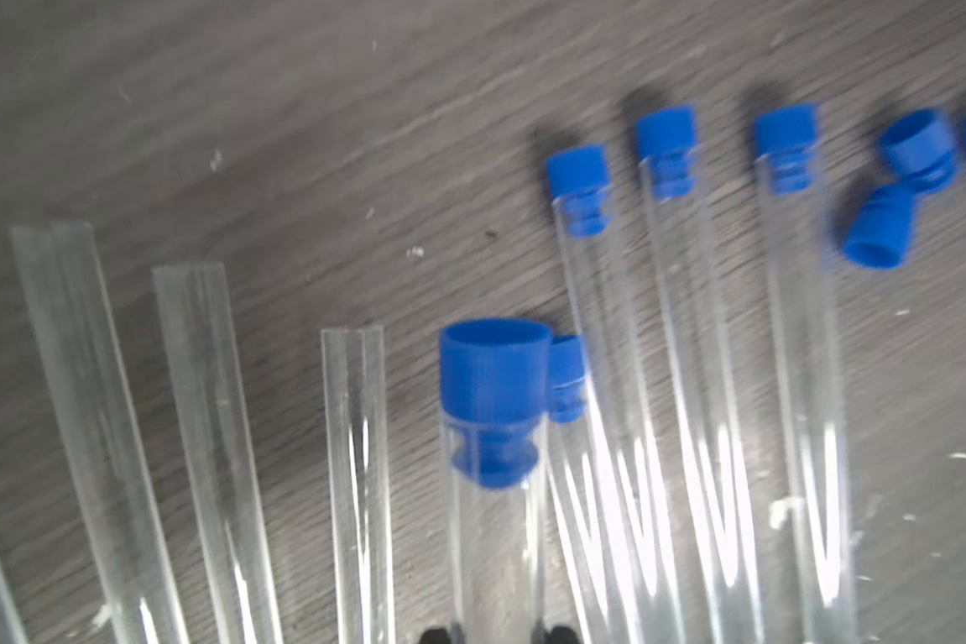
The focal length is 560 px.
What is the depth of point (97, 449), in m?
0.141
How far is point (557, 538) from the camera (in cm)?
16.1
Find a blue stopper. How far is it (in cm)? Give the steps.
Location: (917, 143)
Endpoints: (902, 118), (942, 188)
Span in the image = √((942 - 902)² + (188 - 118)²) = 81 px
True span ≈ 2.2 cm
Distance = focal length · true span / span in the image = 560 · 2.2 / 81 = 15.2 cm
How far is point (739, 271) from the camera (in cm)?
16.2
